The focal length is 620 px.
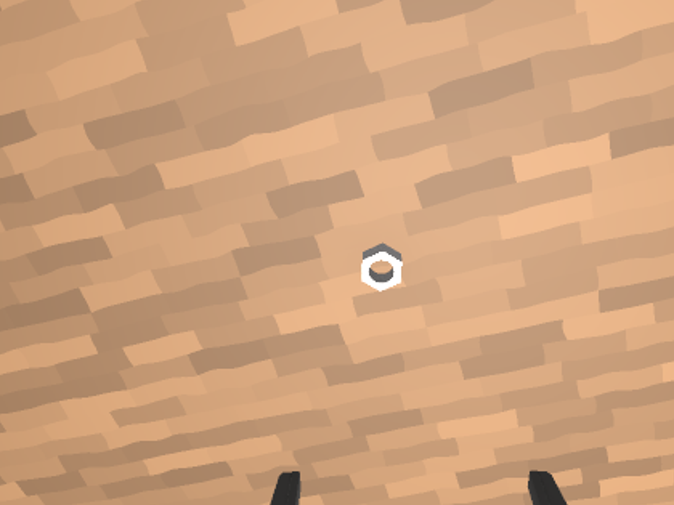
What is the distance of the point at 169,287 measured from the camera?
1.434 feet

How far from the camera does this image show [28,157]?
40.3 centimetres

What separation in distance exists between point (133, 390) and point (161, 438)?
5.0 cm

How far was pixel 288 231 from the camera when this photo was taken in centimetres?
41.3

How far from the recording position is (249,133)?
38.7 cm

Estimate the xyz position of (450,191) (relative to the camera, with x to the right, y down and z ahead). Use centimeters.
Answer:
(7.1, -3.8, 39.4)

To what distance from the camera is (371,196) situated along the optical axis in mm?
399

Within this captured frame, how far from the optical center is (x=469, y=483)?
0.50m

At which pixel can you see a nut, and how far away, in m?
(377,278), 0.415 m

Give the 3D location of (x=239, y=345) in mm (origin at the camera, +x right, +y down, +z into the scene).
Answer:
(-72, 69, 454)

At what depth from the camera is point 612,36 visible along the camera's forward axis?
35.0 cm

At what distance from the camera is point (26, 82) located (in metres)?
0.38
